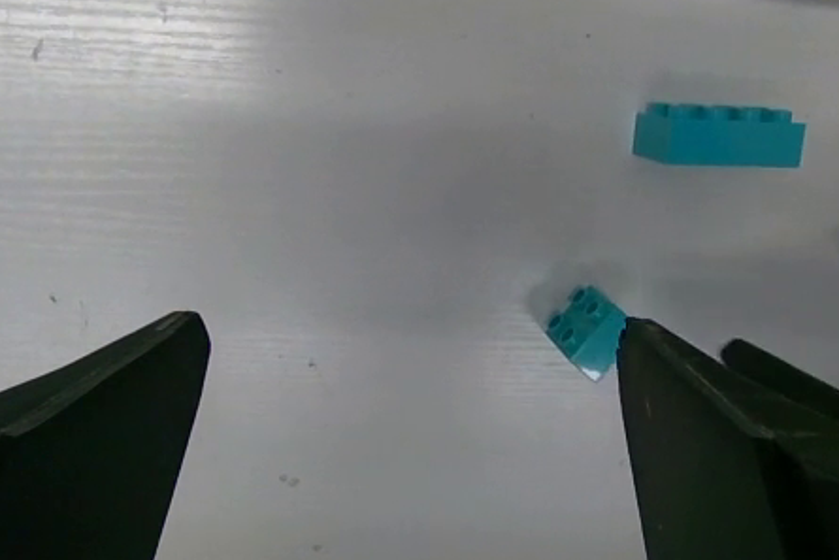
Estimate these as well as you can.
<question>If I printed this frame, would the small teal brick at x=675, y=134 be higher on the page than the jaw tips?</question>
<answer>Yes.</answer>
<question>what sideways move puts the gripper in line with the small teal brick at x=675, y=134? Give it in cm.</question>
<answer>Right 10.5 cm.</answer>
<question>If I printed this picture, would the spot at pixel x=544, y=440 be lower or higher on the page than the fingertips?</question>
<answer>Lower.</answer>
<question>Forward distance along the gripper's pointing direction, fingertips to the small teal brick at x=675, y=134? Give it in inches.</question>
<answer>~5.8 in.</answer>
